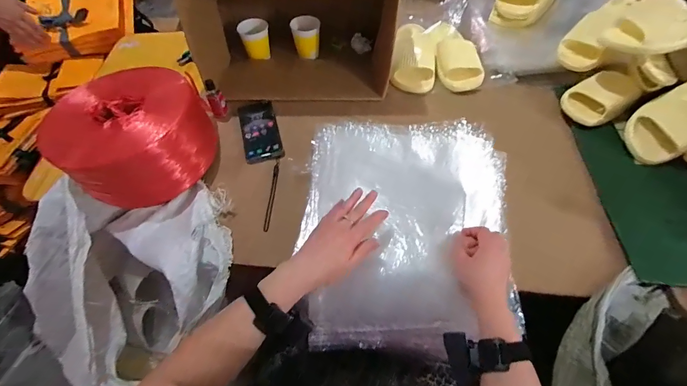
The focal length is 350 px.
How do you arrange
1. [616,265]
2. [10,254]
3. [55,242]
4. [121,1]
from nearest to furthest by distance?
[616,265] → [55,242] → [10,254] → [121,1]

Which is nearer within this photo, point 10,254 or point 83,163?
point 83,163

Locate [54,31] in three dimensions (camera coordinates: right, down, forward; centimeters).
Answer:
(-83.8, -47.0, 101.4)

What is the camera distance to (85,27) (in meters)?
1.065

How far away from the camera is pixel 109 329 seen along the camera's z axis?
0.622 m

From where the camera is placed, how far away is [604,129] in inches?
29.24

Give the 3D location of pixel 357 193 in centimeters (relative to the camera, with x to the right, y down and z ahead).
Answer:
(2.3, 0.1, 56.5)

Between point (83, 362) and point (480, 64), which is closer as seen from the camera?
point (83, 362)

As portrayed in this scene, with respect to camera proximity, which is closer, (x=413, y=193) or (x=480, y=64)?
(x=413, y=193)

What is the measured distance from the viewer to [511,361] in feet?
1.388

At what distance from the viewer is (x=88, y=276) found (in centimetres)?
61.0

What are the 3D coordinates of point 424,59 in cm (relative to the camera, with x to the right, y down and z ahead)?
(18.8, -31.0, 81.0)

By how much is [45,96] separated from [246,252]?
2.723 ft

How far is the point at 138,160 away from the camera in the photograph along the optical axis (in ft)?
1.897

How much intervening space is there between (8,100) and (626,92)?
1.492 meters

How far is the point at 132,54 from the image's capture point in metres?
1.026

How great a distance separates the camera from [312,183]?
0.627 meters

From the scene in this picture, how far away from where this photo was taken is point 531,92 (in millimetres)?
795

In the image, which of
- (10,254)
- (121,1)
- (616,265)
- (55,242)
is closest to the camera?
(616,265)

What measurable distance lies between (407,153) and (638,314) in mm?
426

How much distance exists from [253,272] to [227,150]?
0.260m

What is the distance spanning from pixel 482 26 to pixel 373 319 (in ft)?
2.633

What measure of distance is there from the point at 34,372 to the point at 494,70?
1736 millimetres
